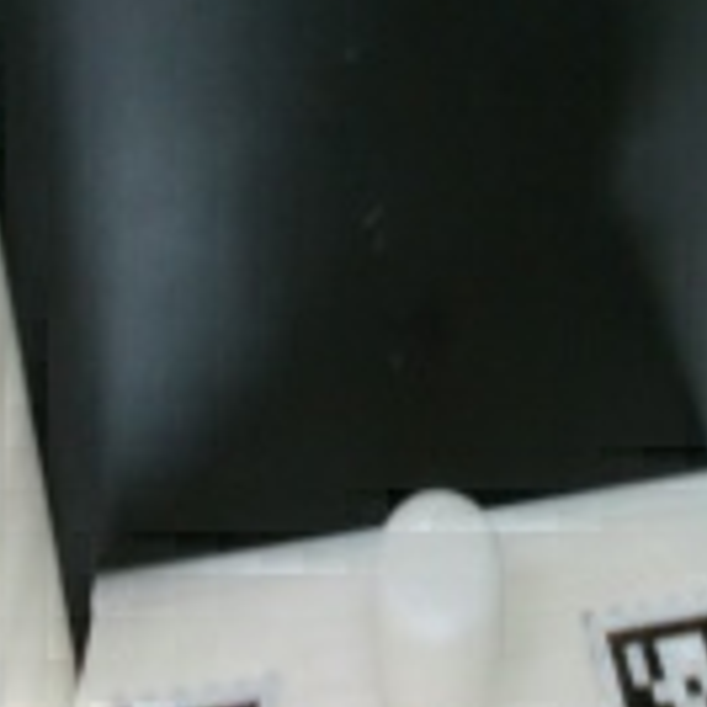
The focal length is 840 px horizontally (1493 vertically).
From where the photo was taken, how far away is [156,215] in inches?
5.19

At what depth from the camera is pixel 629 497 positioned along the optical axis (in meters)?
0.147

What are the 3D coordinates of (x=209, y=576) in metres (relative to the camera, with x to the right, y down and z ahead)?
(-0.025, 0.022, 0.148)

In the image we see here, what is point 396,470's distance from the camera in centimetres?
14.6

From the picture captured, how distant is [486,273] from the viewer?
13.7 centimetres

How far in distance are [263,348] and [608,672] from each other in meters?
0.063

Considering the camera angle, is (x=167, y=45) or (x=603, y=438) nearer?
(x=167, y=45)

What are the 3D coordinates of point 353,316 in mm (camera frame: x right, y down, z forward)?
(0, -3, 138)

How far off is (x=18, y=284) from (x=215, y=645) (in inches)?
1.73

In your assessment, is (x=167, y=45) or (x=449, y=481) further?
(x=449, y=481)

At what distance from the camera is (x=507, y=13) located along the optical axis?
0.409 feet

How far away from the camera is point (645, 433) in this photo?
0.146 metres

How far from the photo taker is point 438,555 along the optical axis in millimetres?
123

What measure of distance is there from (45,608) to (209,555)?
0.026m

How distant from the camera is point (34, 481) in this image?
0.140 meters

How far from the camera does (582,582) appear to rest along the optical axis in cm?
13.9

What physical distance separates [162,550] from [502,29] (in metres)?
0.076

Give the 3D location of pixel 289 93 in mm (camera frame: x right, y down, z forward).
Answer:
(-9, -22, 127)
